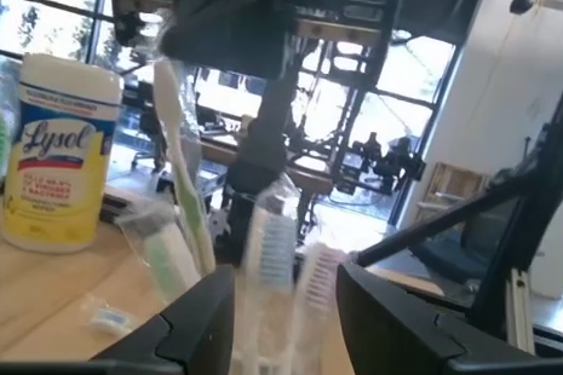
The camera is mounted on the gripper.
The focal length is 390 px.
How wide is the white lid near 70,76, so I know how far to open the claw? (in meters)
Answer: Approximately 0.034 meters.
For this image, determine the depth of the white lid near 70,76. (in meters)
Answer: Roughly 0.400 meters.
